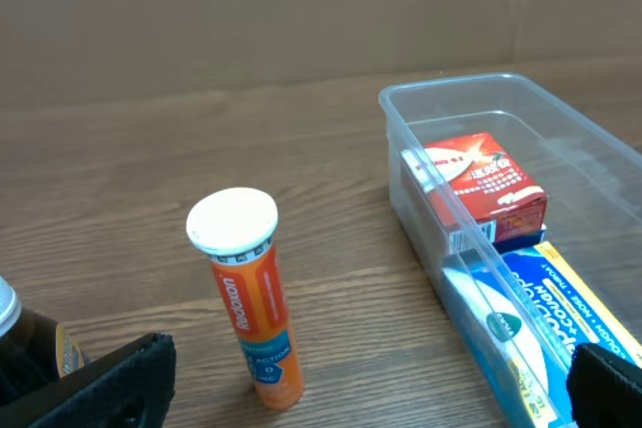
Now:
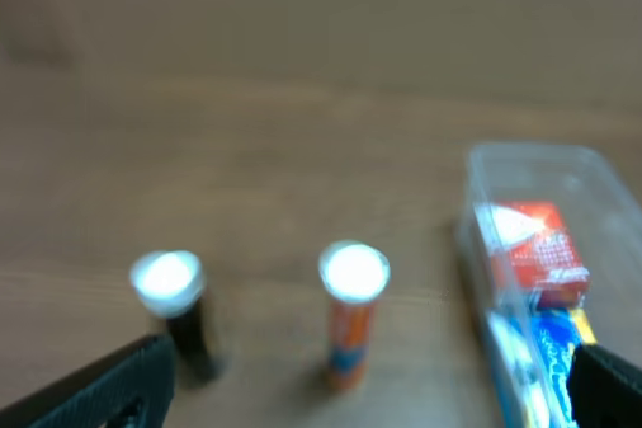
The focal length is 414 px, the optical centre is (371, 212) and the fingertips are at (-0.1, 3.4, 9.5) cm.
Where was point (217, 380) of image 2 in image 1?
out of view
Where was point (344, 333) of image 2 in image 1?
[242, 313]
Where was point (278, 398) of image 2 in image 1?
out of view
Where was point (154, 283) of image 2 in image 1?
out of view
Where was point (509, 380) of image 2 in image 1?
[486, 340]
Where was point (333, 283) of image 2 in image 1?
[199, 238]
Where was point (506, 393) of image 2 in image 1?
[487, 357]
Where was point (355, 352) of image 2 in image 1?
[273, 344]
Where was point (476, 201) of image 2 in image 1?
[400, 147]
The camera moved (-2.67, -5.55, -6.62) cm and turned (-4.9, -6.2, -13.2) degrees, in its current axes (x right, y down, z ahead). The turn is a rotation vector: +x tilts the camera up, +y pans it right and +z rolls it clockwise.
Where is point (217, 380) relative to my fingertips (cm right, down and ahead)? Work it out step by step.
In image 1: out of view, so can't triangulate
Estimated depth ≈ 31.3 cm
Right of the camera ≈ -11.8 cm
Down from the camera ≈ 12.8 cm
From the fingertips = (right, down, depth) - fingertips = (-11.8, 12.8, 31.3) - (-0.1, 3.4, 9.5) = (-11.7, 9.4, 21.8) cm
Between the fingers? no
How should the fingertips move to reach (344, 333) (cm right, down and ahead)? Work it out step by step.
In image 1: (242, 313)
Lens distortion: small
With the camera's turn undone = (242, 313) rotated by (4.9, 6.2, 13.2) degrees = (276, 249)
Shift in y = 249 - 333 = -84 px
Pixels from centre = 249 - 212 = 37 px
Depth = (focal length · move down - pixels from centre · move ahead) / shift = (414 · (-5.55) - 37 · (-6.62)) / (-84) = (-2297.7 - (-244.94)) / (-84) = -2052.76 / (-84) = 24.4 cm
Right of the camera = (x - centre x) · depth / focal length = (344 - 371) · 24.4 / 414 = -1.6 cm
Down from the camera = (y - centre y) · depth / focal length = (333 - 212) · 24.4 / 414 = 7.1 cm
From the fingertips = (right, down, depth) - fingertips = (-1.6, 7.1, 24.4) - (-0.1, 3.4, 9.5) = (-1.5, 3.7, 14.9) cm
Between the fingers? no
